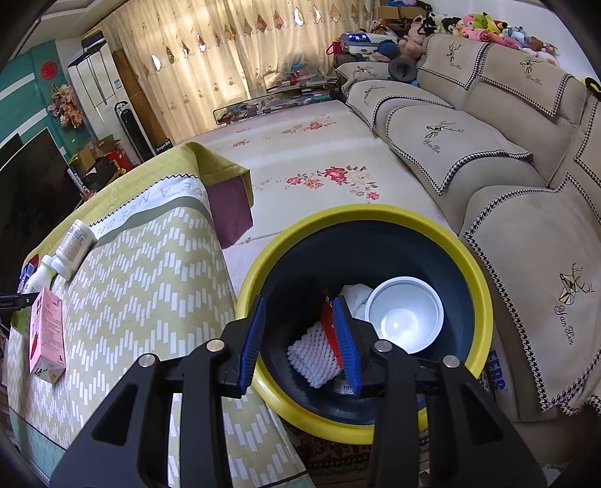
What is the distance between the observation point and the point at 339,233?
26.2cm

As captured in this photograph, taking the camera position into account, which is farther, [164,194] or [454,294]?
[164,194]

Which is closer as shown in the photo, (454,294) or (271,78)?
(454,294)

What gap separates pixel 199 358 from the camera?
67 millimetres

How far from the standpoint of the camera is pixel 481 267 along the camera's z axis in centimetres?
55.0

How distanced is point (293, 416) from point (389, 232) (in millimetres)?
210

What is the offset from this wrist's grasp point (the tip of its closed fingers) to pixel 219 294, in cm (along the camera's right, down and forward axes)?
(-7.6, 1.0, 7.8)

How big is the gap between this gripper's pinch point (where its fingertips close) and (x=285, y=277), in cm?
12.3

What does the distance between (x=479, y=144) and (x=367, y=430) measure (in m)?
0.956

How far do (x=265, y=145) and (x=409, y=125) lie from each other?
0.991 m

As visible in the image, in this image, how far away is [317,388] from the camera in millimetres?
250

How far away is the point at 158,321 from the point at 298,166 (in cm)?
119.0

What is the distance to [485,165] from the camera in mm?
563

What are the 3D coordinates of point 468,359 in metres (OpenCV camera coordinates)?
(0.140, 0.093, 0.134)

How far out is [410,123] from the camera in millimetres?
878

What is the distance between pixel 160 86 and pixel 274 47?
4.507 ft

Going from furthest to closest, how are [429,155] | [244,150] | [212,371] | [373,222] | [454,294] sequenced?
[244,150] > [429,155] > [373,222] > [454,294] > [212,371]

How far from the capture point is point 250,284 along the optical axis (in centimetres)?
21.2

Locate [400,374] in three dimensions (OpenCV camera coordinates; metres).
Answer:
(0.033, 0.041, 0.060)

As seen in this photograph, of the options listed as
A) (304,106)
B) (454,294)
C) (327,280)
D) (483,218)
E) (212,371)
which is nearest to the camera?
(212,371)

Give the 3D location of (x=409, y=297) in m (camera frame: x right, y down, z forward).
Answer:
(0.136, 0.064, 0.256)

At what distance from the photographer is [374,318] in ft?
0.851

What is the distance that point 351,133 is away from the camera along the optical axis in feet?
4.615

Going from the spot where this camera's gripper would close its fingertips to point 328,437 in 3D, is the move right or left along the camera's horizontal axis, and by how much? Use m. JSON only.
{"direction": "right", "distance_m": 0.020}

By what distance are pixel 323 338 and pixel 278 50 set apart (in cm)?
279.4

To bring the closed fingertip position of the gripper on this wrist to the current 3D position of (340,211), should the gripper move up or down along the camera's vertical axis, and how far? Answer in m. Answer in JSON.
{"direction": "up", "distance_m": 0.075}

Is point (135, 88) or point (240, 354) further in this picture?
point (135, 88)
